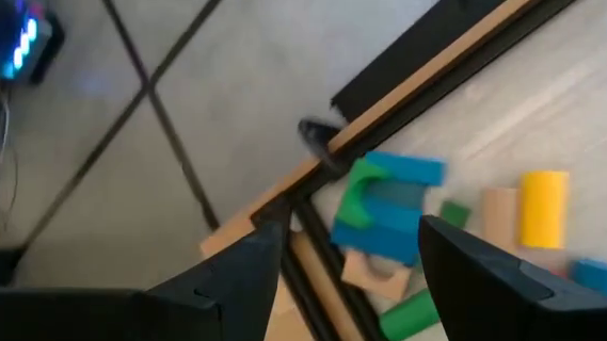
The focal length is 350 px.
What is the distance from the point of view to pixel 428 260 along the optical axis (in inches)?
4.16

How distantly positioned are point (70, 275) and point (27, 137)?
116.4cm

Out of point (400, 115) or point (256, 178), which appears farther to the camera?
point (256, 178)

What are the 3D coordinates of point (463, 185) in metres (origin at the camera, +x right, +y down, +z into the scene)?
(0.150, 0.015, 0.318)

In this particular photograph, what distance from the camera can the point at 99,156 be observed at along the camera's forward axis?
7.070 feet

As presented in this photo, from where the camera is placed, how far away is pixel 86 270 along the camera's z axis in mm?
2191

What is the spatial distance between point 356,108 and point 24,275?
3.21 meters

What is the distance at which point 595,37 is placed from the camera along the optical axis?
0.27 m

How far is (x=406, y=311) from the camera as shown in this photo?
317mm

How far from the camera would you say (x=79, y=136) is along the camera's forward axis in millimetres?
2282

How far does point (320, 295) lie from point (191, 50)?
5.432ft

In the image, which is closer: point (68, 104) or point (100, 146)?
point (100, 146)

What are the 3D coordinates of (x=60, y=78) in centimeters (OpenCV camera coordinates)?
(-167.7, -63.7, 242.9)

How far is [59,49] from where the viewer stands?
96.31 inches

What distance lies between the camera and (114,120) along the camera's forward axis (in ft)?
6.83

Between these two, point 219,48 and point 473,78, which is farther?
point 219,48

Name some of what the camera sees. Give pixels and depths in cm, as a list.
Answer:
- blue block [389, 211]: 33.5 cm

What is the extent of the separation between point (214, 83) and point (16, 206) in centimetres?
222.5
